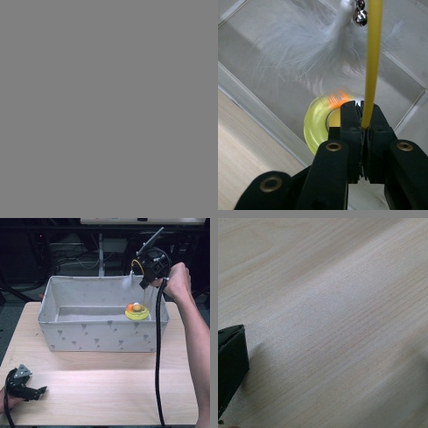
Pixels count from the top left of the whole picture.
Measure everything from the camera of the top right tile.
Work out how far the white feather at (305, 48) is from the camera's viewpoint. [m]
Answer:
0.429 m.
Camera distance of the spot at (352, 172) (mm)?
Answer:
I'd estimate 84 mm.
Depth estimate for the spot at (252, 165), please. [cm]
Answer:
The depth is 39.8 cm.
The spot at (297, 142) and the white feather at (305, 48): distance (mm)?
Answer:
Best guess: 205 mm.
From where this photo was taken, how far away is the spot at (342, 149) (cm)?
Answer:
About 7.4 cm.
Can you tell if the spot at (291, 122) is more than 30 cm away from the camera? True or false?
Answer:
True.
